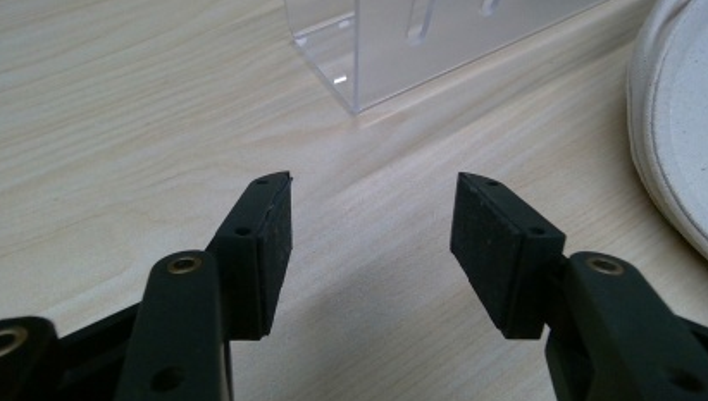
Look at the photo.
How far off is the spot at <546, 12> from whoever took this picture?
Around 191 mm.

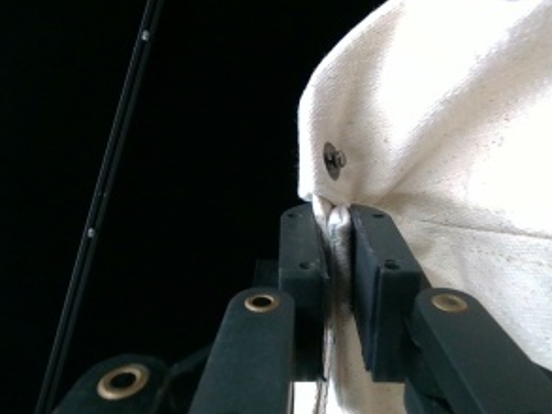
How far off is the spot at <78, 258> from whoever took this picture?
Around 1081 mm.

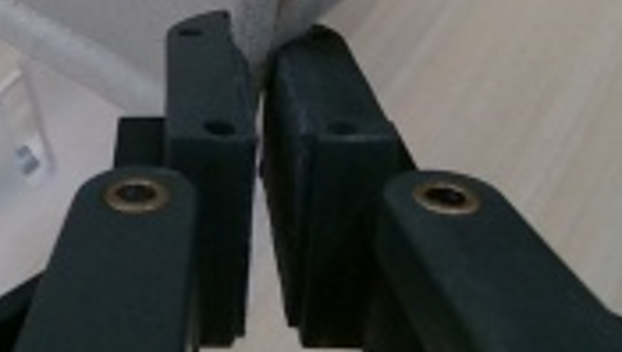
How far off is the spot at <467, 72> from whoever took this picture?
Around 274 mm.

